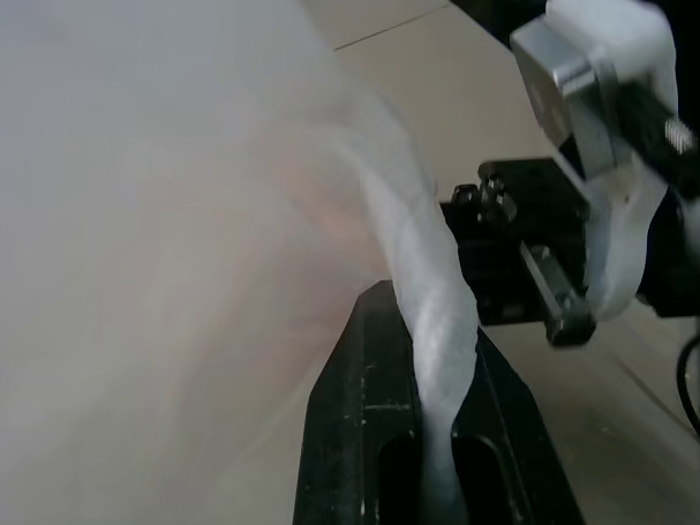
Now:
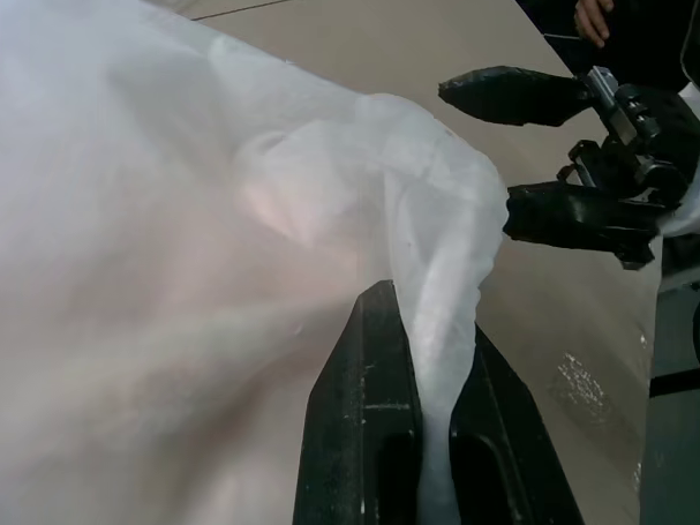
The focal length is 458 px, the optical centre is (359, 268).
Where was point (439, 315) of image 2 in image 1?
moved
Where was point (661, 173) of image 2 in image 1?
moved
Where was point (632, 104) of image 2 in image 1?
moved
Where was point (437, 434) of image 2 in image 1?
on the gripper
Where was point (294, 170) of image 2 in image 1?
[167, 326]
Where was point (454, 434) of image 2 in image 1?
on the gripper
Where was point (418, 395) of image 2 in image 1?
on the gripper
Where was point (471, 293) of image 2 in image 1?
moved
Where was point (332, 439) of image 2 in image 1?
on the gripper
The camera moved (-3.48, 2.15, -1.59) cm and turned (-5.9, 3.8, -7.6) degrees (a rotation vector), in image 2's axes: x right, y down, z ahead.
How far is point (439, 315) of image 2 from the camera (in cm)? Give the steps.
In image 1: it moved, so can't triangulate
Depth ≈ 6.6 cm
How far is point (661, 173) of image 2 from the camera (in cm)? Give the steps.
In image 1: it moved, so can't triangulate
Depth ≈ 16.3 cm
